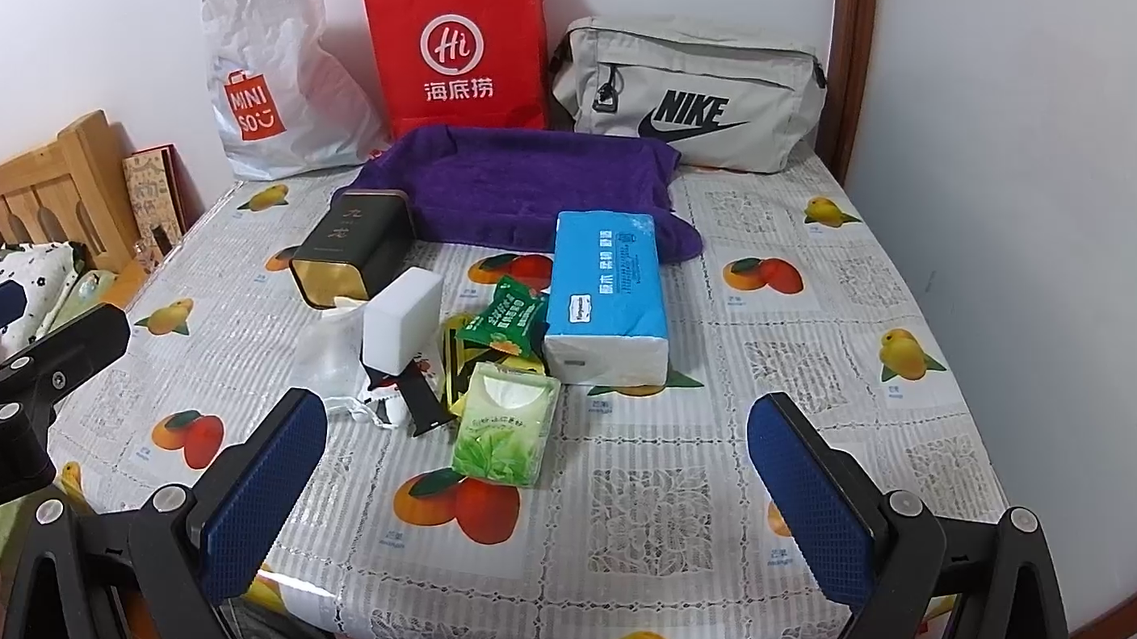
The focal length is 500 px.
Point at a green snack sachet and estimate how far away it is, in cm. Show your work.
Location: (507, 417)
Opposite edges: (462, 415), (547, 435)
Span in pixels = sqrt((547 - 462)^2 + (435 - 415)^2) = 87 px
Real span ≈ 5.5 cm
Depth = focal length * real span / span in pixels = 500 * 5.5 / 87 = 31.6 cm
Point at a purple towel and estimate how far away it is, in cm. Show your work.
Location: (497, 188)
Opposite edges: (357, 176), (670, 201)
Span in pixels = sqrt((670 - 357)^2 + (201 - 176)^2) = 314 px
Real span ≈ 36.3 cm
Depth = focal length * real span / span in pixels = 500 * 36.3 / 314 = 57.8 cm
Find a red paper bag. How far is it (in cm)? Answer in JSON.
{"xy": [457, 27], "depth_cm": 59.8}
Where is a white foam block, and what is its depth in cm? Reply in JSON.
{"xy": [404, 315], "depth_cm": 32.3}
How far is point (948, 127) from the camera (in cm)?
47.0
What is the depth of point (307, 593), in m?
0.235
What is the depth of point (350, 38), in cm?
71.6
